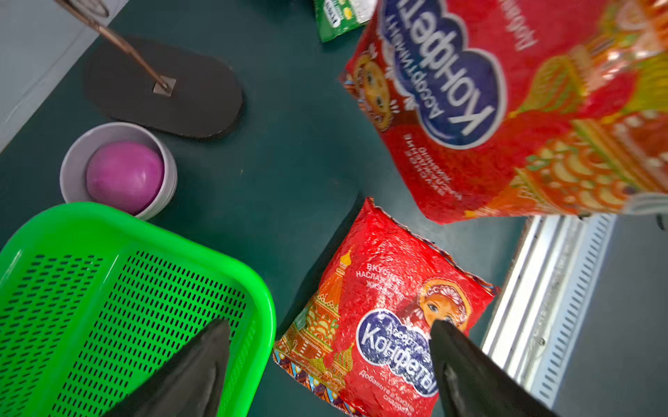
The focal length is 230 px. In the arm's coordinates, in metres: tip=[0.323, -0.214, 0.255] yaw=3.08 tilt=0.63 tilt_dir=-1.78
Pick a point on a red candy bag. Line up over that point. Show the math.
Red candy bag: pixel (353, 346)
Going straight down, the gripper lands at: (313, 267)
Offset right in the image: about 0.048 m
Offset up in the image: about -0.084 m
Image right, in the arm's axes = (cos(yaw), sin(yaw)) = (cos(3.08), sin(3.08)) = (-0.998, 0.062)
Image up, in the arm's axes = (-sin(yaw), cos(yaw)) = (-0.062, -0.998)
Move = offset right * image right + offset up * image up = 0.048 * (-0.998, 0.062) + (-0.084) * (-0.062, -0.998) = (-0.043, 0.087) m
Goal = tip + move = (0.323, -0.214) + (-0.043, 0.087) = (0.280, -0.127) m
Length of the move = sqrt((-0.043)^2 + 0.087^2) = 0.097 m
Lined up before the move (within 0.02 m)? 0.097 >= 0.02, so no
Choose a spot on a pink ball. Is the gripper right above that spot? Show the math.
Pink ball: pixel (126, 167)
Going straight down, the gripper lands at: (313, 267)
Offset right in the image: about -0.211 m
Offset up in the image: about 0.112 m
Image right, in the arm's axes = (cos(yaw), sin(yaw)) = (cos(3.08), sin(3.08)) = (-0.998, 0.062)
Image up, in the arm's axes = (-sin(yaw), cos(yaw)) = (-0.062, -0.998)
Move = offset right * image right + offset up * image up = -0.211 * (-0.998, 0.062) + 0.112 * (-0.062, -0.998) = (0.204, -0.125) m
Goal = tip + move = (0.323, -0.214) + (0.204, -0.125) = (0.527, -0.339) m
Length of the move = sqrt(0.204^2 + (-0.125)^2) = 0.239 m
Lined up (within 0.02 m)? 0.239 >= 0.02, so no
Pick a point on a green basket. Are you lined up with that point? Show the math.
Green basket: pixel (112, 290)
Going straight down, the gripper lands at: (313, 267)
Offset right in the image: about -0.260 m
Offset up in the image: about -0.022 m
Image right, in the arm's axes = (cos(yaw), sin(yaw)) = (cos(3.08), sin(3.08)) = (-0.998, 0.062)
Image up, in the arm's axes = (-sin(yaw), cos(yaw)) = (-0.062, -0.998)
Move = offset right * image right + offset up * image up = -0.260 * (-0.998, 0.062) + (-0.022) * (-0.062, -0.998) = (0.261, 0.006) m
Goal = tip + move = (0.323, -0.214) + (0.261, 0.006) = (0.584, -0.208) m
Length of the move = sqrt(0.261^2 + 0.006^2) = 0.261 m
Lined up (within 0.02 m)? 0.261 >= 0.02, so no
